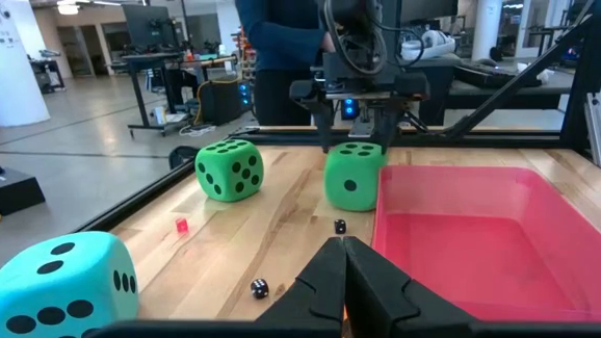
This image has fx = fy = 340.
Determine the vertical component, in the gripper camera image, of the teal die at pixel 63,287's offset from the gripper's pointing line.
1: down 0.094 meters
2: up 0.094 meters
1
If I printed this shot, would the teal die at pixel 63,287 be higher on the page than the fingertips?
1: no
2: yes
1
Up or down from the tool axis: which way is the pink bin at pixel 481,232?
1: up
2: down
2
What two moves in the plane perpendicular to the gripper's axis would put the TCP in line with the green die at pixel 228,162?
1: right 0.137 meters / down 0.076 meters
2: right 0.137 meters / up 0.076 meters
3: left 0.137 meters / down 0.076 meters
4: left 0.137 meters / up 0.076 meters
3
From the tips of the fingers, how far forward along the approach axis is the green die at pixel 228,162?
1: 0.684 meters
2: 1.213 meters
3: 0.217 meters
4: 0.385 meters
4
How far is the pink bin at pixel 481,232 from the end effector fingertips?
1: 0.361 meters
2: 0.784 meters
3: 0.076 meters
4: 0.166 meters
1
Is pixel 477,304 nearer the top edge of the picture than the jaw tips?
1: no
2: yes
1
